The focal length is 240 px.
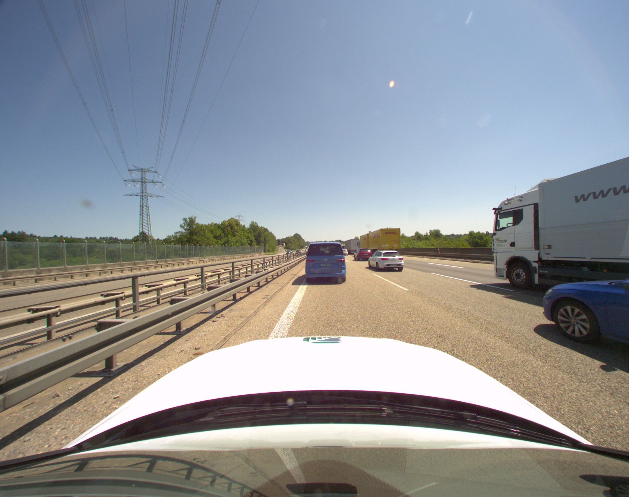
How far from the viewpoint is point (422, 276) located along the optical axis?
12.9 metres

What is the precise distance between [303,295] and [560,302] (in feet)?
19.8

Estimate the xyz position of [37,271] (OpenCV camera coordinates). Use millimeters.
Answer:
(-23644, 2025, 19786)

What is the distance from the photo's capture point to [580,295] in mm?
3674

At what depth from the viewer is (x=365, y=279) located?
11479mm

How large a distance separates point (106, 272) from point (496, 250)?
35.1 m

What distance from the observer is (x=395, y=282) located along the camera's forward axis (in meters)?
10.6

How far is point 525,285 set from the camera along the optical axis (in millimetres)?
8477

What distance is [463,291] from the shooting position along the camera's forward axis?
823 cm

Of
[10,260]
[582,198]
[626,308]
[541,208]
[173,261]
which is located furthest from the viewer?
[173,261]

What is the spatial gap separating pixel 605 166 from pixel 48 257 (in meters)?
34.5

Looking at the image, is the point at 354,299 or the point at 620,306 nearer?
the point at 620,306

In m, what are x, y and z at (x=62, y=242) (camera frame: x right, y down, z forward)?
(-24.07, -0.45, 22.06)

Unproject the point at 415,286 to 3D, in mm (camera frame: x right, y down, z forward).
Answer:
(3802, 1547, 9275)

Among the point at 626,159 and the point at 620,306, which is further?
the point at 626,159

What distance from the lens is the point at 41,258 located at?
2018 centimetres

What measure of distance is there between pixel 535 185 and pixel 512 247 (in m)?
2.30

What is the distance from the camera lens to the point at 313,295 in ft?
25.6

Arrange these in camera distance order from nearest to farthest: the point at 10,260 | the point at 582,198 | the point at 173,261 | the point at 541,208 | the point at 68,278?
1. the point at 582,198
2. the point at 541,208
3. the point at 10,260
4. the point at 68,278
5. the point at 173,261

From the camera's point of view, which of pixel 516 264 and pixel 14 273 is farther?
pixel 14 273

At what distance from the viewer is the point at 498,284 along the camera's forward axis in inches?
374

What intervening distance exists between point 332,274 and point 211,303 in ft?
20.9

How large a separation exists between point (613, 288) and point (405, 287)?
5.96 meters
